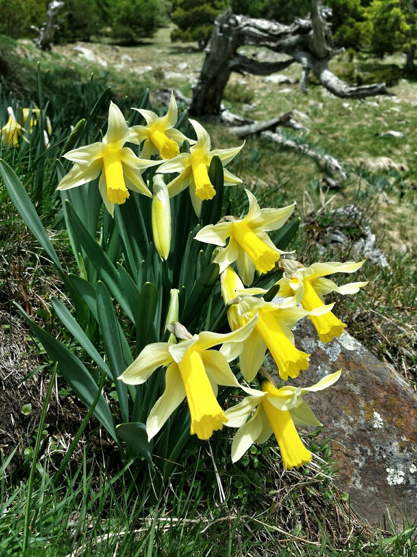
Query: need width of the clump of daffodils at column 238, row 289
Use m.
Result: 0.210 meters
Query: please estimate depth for the clump of daffodils at column 238, row 289
Use m.
Result: 0.460 meters
Query: Please work out how wide the daffodil petal at column 166, row 401 is. Use m.
Result: 0.014 meters
Query: How long would the daffodil petal at column 166, row 401 be if I held it up to a ruler in m?
Result: 0.056 meters
Query: What distance separates the green stem at column 35, row 457 from the daffodil petal at column 166, row 401 in m?
Result: 0.095 meters
Query: Actual length of the daffodil flower at column 188, row 379, please. Use m.
Result: 0.100 meters
